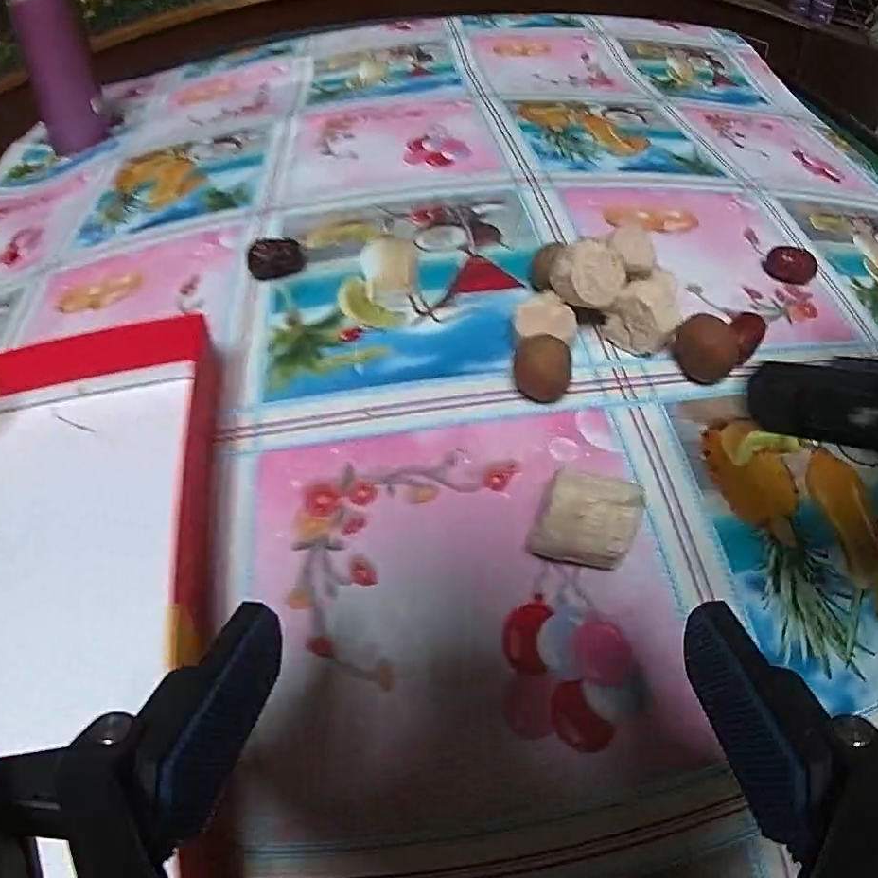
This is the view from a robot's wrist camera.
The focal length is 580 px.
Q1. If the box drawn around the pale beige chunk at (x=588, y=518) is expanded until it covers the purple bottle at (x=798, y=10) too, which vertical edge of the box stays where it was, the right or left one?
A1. left

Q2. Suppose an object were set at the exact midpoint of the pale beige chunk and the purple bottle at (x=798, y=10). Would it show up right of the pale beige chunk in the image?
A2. yes

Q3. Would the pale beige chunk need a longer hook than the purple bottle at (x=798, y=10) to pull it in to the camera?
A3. no

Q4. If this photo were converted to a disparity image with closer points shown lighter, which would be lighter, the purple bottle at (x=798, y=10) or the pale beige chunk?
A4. the pale beige chunk

